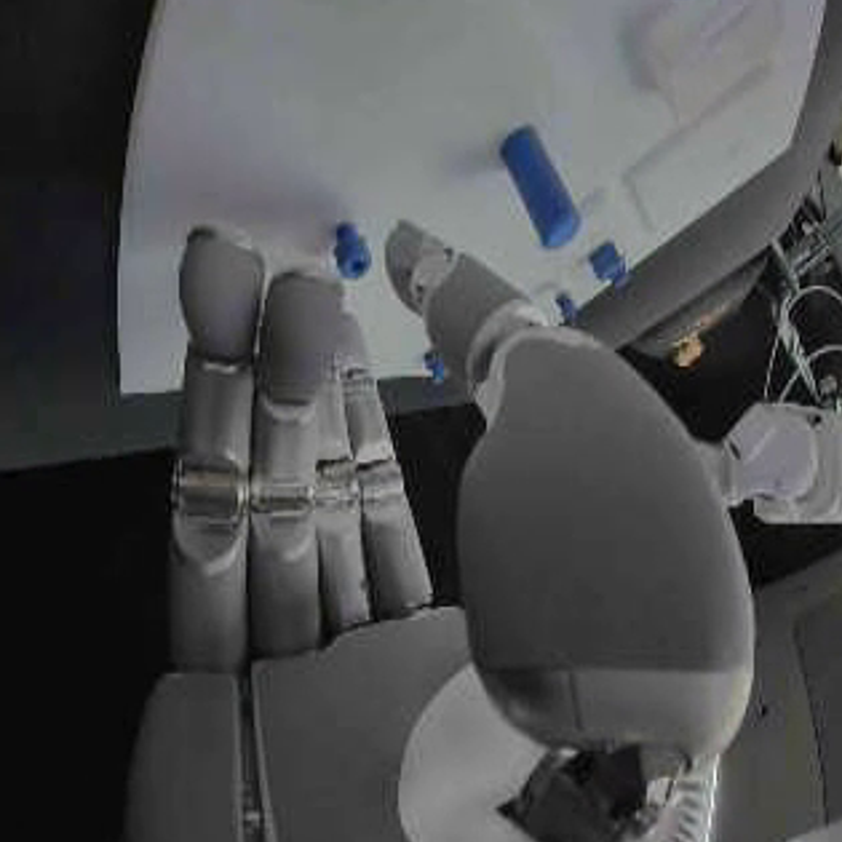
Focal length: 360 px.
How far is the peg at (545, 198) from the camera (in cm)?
11.9
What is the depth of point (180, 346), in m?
0.150
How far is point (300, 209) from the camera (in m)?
0.119
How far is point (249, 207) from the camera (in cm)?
10.7
